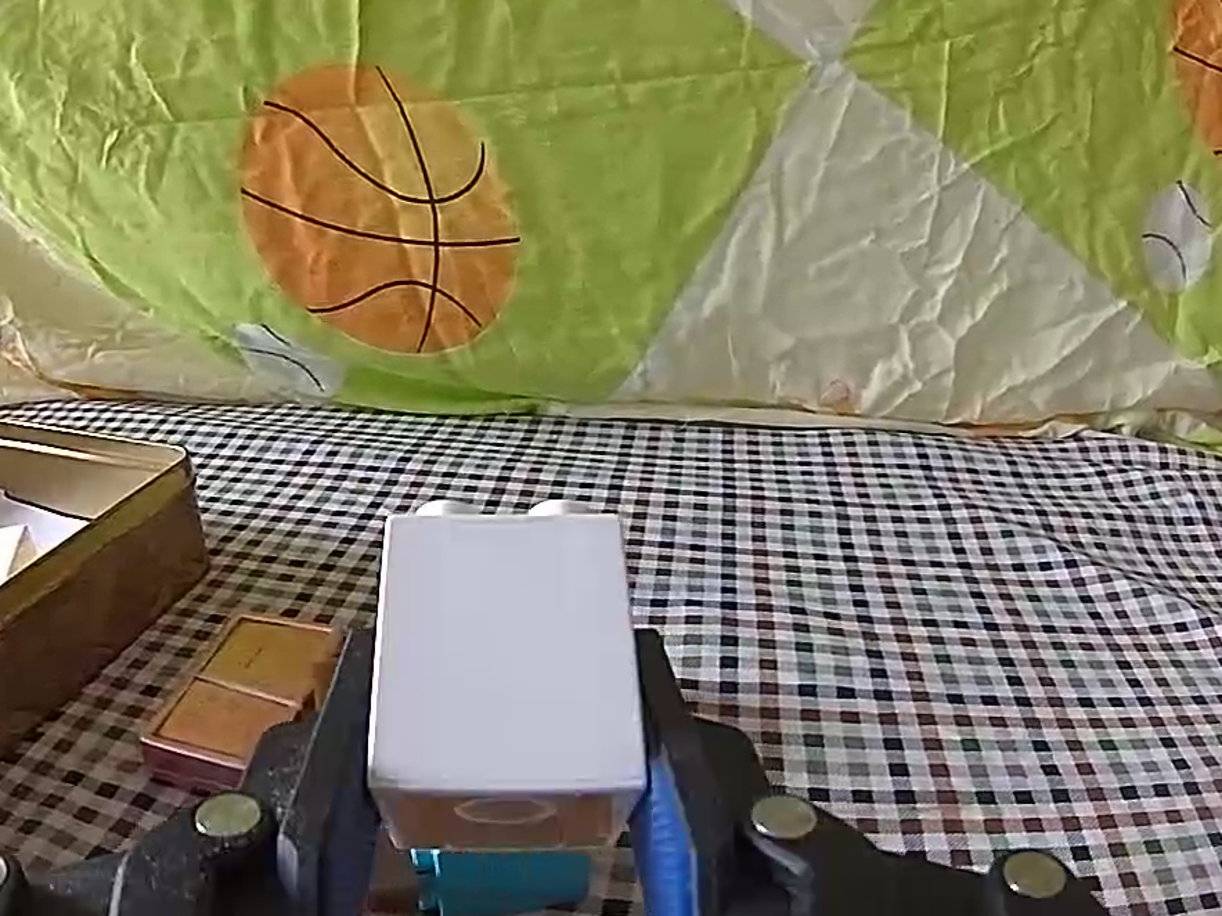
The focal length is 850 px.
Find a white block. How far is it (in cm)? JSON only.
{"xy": [505, 682], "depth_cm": 9.6}
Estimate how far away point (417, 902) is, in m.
0.174
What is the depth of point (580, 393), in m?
0.475
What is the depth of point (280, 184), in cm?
44.0
